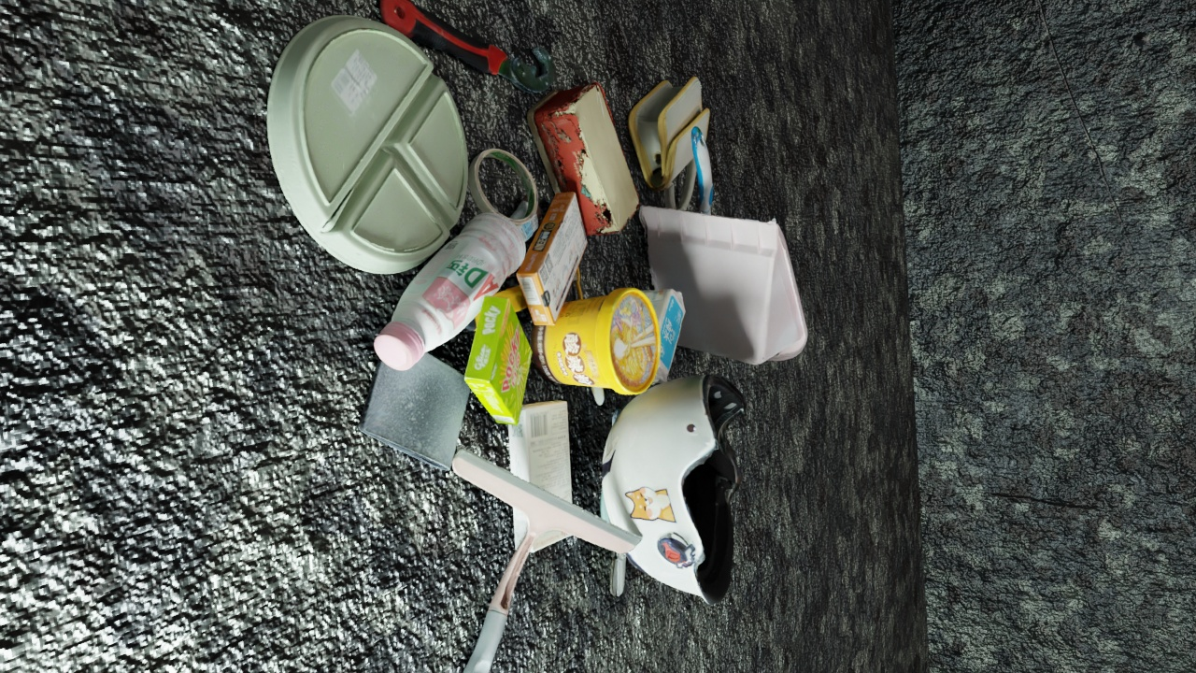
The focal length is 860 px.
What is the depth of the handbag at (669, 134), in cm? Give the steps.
Edges: (697, 77), (668, 206)
Real span ≈ 19.4 cm
Apparent span = √((697 - 668)² + (206 - 77)²) = 132 px
Distance from the camera = focal length · real span / apparent span = 860 · 19.4 / 132 = 126.4 cm
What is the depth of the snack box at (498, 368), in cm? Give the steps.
Edges: (511, 300), (488, 413)
Real span ≈ 11.5 cm
Apparent span = √((511 - 488)² + (413 - 300)²) = 115 px
Distance from the camera = focal length · real span / apparent span = 860 · 11.5 / 115 = 86.0 cm
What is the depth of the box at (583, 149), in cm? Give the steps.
Edges: (560, 90), (607, 234)
Real span ≈ 18.0 cm
Apparent span = √((607 - 560)² + (234 - 90)²) = 151 px
Distance from the camera = focal length · real span / apparent span = 860 · 18.0 / 151 = 102.5 cm
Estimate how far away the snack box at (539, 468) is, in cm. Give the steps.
Edges: (535, 402), (543, 548)
Real span ≈ 16.3 cm
Apparent span = √((543 - 535)² + (548 - 402)²) = 146 px
Distance from the camera = focal length · real span / apparent span = 860 · 16.3 / 146 = 96.0 cm
